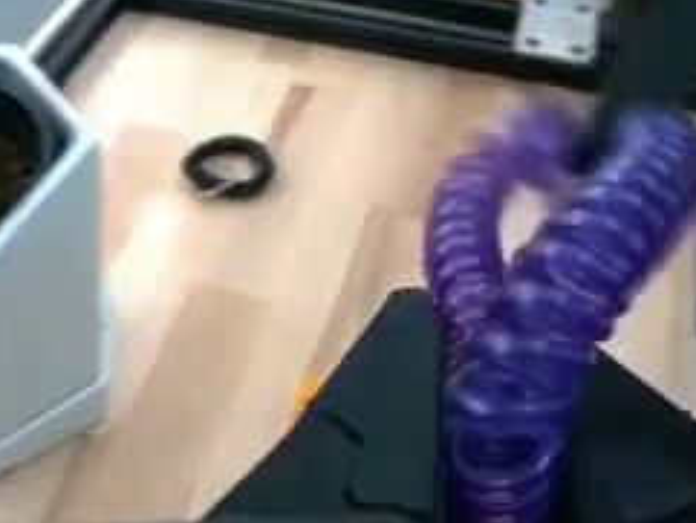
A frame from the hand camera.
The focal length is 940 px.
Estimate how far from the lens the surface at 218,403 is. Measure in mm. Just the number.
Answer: 447
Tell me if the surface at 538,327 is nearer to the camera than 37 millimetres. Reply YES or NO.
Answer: NO
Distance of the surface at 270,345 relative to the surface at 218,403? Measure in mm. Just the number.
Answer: 40
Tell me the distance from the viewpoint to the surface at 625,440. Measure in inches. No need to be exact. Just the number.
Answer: 3
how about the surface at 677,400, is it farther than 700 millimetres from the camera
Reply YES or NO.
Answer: NO
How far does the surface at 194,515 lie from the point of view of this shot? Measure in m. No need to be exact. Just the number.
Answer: 0.41
